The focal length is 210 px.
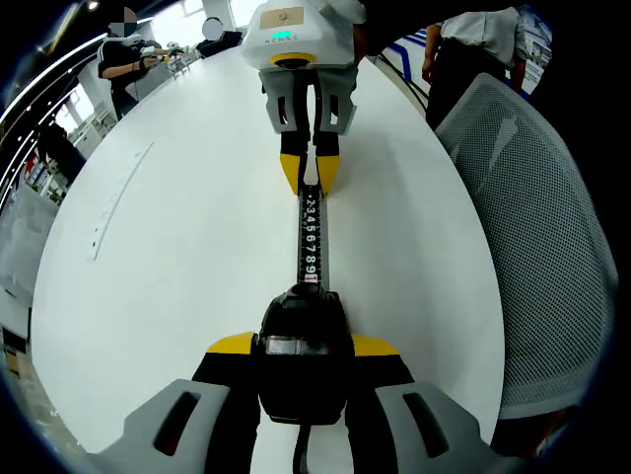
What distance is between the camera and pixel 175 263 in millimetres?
199

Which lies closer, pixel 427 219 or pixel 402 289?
pixel 402 289

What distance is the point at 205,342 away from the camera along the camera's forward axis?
159 mm

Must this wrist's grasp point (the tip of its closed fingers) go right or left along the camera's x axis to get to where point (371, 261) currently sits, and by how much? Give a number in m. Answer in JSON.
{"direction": "right", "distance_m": 0.052}

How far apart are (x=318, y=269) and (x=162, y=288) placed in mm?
174

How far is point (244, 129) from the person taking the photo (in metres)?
0.31

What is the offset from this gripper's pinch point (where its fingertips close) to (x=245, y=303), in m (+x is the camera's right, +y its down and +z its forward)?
(-0.062, -0.002, 0.060)

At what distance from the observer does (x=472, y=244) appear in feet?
0.60

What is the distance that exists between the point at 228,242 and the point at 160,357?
0.15 meters

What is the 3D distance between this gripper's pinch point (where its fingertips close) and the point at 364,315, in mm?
64

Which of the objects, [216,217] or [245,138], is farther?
[245,138]

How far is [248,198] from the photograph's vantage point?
0.23m

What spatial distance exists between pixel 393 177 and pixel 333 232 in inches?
4.28

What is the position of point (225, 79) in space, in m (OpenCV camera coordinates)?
(-0.283, -0.535, 0.500)

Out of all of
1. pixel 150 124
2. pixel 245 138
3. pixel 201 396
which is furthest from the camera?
pixel 150 124

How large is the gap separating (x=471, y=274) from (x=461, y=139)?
21.4cm

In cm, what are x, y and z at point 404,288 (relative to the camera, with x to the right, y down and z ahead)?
(8.5, 4.3, 17.1)

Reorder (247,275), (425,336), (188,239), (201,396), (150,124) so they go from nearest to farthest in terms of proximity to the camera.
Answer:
(201,396)
(425,336)
(247,275)
(188,239)
(150,124)

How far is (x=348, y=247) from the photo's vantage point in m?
0.19

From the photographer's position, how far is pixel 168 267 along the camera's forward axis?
197mm

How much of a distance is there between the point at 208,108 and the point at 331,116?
39.5 centimetres

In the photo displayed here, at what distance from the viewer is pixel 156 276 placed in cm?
19.3

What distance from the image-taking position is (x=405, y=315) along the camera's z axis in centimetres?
16.0

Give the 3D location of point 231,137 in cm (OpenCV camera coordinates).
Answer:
(-13.1, -16.9, 29.8)

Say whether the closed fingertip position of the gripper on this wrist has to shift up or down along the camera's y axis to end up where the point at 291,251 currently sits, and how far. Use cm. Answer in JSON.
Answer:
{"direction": "up", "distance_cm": 4.8}

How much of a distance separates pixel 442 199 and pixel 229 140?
0.32 metres

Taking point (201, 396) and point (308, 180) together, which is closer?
point (201, 396)
